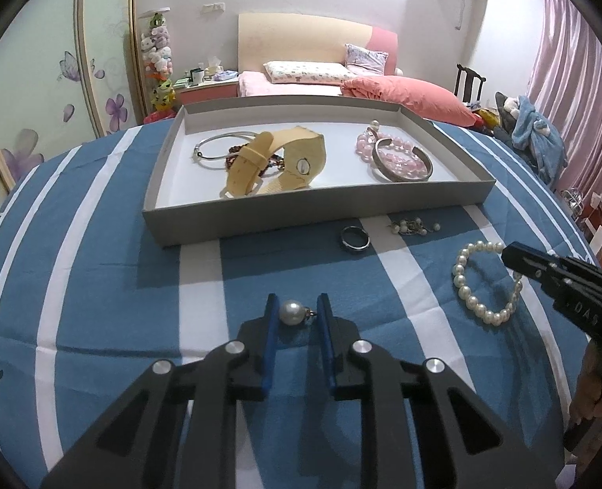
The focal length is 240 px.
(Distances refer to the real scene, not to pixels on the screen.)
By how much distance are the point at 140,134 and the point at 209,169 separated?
0.175 metres

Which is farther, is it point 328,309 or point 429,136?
point 429,136

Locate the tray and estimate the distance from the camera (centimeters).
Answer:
(299, 218), 16.0 centimeters

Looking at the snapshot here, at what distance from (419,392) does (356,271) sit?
93 millimetres

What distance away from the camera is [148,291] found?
0.126 meters

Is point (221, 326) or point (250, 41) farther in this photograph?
point (250, 41)

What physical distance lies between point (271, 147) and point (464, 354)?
0.590 feet

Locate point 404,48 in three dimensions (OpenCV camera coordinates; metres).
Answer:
(1.056, -1.978, 1.659)

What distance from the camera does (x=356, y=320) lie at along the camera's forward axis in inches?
5.06

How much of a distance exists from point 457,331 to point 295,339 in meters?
0.105

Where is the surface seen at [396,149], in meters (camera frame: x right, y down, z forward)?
(0.118, -0.117, 0.265)

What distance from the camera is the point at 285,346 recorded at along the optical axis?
11.6 centimetres

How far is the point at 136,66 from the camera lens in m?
1.186

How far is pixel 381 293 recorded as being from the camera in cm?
14.1

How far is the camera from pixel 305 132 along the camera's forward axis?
168 mm

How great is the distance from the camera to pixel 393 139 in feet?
0.861

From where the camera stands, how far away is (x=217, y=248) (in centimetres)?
15.1

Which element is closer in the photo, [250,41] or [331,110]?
[331,110]
